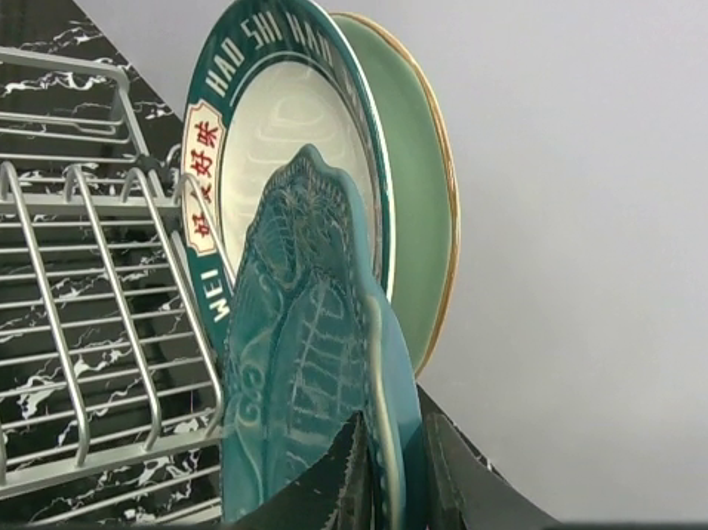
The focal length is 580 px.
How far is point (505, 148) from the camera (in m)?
0.48
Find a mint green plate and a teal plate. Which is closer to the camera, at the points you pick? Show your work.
Mint green plate: pixel (415, 129), depth ≈ 22.1 cm
Teal plate: pixel (279, 83), depth ≈ 27.4 cm
Compare the depths: 22.1 < 27.4
Closer: mint green plate
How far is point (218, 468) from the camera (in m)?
0.49
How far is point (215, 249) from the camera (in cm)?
34.5
